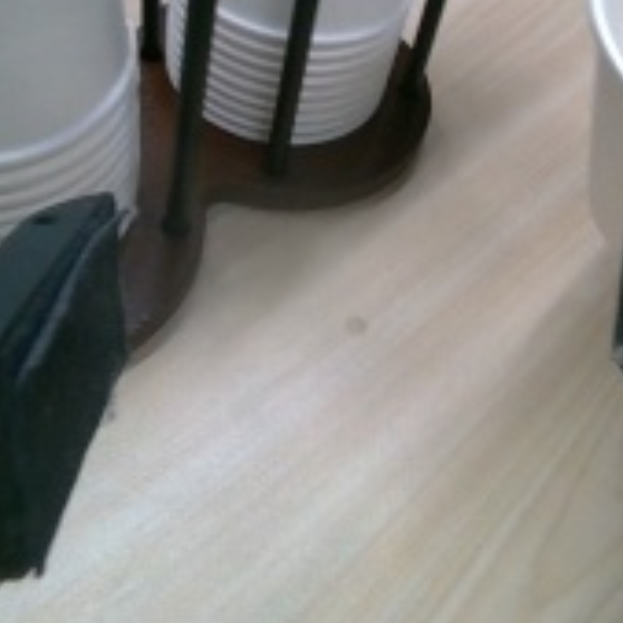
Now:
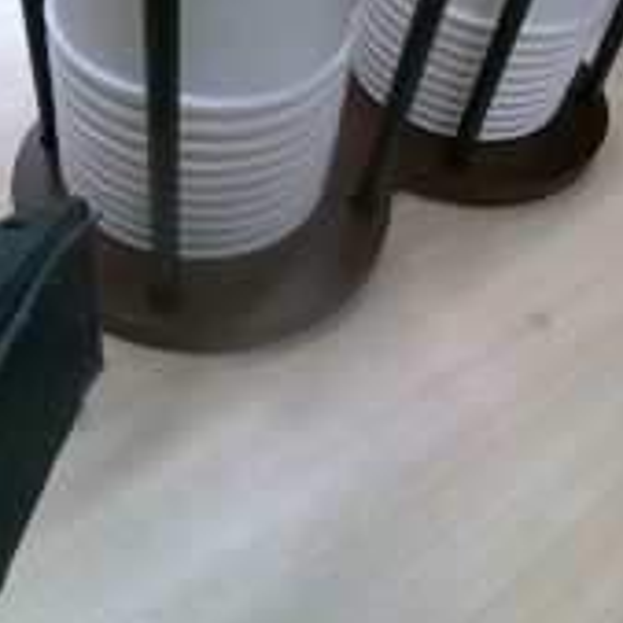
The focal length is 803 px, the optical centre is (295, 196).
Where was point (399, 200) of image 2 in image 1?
[218, 213]
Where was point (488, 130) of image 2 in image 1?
[302, 135]
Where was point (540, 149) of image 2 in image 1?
[361, 147]
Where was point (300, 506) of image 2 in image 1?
[109, 546]
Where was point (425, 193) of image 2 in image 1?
[246, 202]
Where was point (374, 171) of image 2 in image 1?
[177, 193]
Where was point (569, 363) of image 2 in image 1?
[384, 366]
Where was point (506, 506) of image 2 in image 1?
[315, 521]
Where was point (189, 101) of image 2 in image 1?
out of view
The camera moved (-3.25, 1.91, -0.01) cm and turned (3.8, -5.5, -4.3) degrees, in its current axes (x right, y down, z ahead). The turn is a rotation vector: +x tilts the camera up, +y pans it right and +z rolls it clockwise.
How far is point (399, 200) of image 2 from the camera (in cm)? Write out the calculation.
In image 1: (218, 213)
Lens distortion: small
Corrected for the turn = (218, 213) rotated by (-3.8, 5.5, 4.3) degrees = (292, 263)
Disparity in x = 292 − 399 = -107 px
Pixels from centre = 292 − 295 = -3 px
Depth = (focal length × move right − pixels from centre × move ahead) ÷ disparity = (803 × (-3.25) − (-3) × (-0.01)) ÷ (-107) = (-2609.75 − 0.03) ÷ (-107) = -2609.78 ÷ (-107) = 24.4 cm
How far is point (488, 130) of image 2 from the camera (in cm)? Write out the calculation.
In image 1: (302, 135)
Lens distortion: small
Corrected for the turn = (302, 135) rotated by (-3.8, 5.5, 4.3) degrees = (382, 192)
Disparity in x = 382 − 488 = -106 px
Pixels from centre = 382 − 295 = 87 px
Depth = (focal length × move right − pixels from centre × move ahead) ÷ disparity = (803 × (-3.25) − 87 × (-0.01)) ÷ (-106) = (-2609.75 − (-0.87)) ÷ (-106) = -2608.88 ÷ (-106) = 24.6 cm
